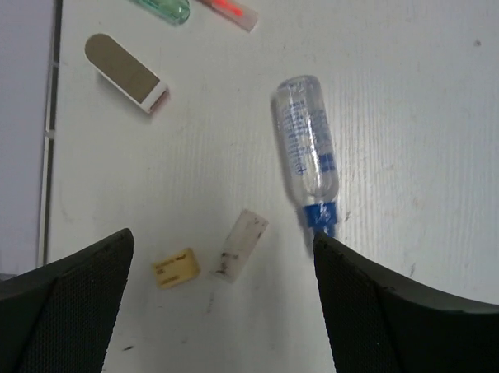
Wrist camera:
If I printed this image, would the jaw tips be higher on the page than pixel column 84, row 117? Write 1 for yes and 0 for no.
0.

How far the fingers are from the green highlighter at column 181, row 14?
~21.1cm.

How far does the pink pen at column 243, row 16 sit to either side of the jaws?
Right 1.2cm.

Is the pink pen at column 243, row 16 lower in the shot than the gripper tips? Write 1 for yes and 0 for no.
0.

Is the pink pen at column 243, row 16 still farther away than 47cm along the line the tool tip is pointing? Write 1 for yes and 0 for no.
0

